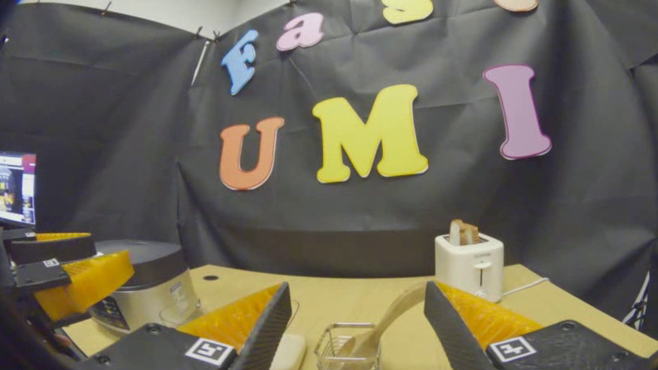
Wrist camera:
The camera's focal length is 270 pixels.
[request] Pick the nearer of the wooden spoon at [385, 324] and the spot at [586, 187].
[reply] the wooden spoon at [385, 324]
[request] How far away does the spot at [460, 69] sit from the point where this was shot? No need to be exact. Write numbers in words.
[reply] six hundred eighty-eight millimetres
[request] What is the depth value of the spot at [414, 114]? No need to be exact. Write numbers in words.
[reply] seven hundred forty-two millimetres
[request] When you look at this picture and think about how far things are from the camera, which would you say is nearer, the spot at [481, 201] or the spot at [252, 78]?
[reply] the spot at [481, 201]
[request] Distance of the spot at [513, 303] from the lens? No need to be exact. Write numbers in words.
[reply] four hundred thirty-seven millimetres
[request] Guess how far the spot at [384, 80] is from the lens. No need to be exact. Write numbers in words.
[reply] eight hundred eight millimetres
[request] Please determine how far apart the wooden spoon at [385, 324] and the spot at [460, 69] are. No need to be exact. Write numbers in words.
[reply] seven hundred eighty-nine millimetres
